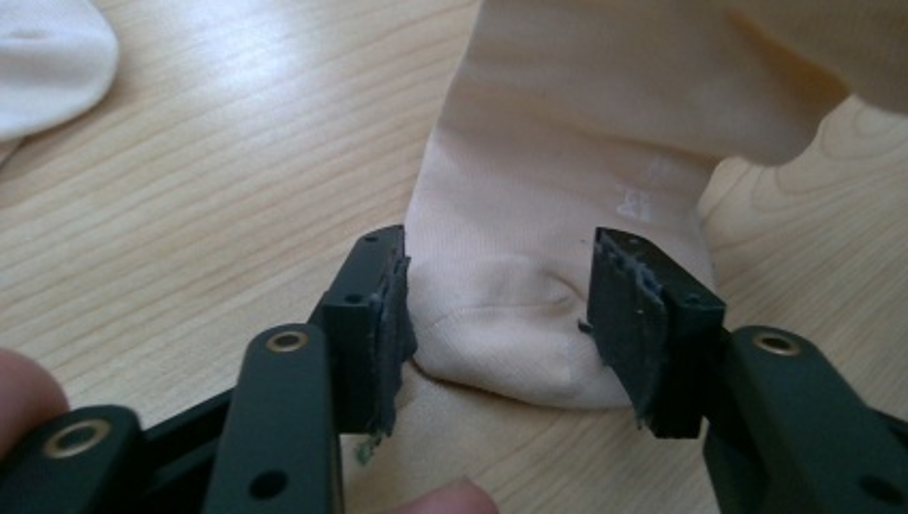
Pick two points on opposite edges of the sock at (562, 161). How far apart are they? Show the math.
True size ≈ 8.0 cm
Edges: (455, 83), (709, 269)
Apparent size = √((709 - 455)² + (269 - 83)²) = 315 px
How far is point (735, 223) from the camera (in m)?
0.14
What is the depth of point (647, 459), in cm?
10.3
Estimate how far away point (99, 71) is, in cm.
13.3
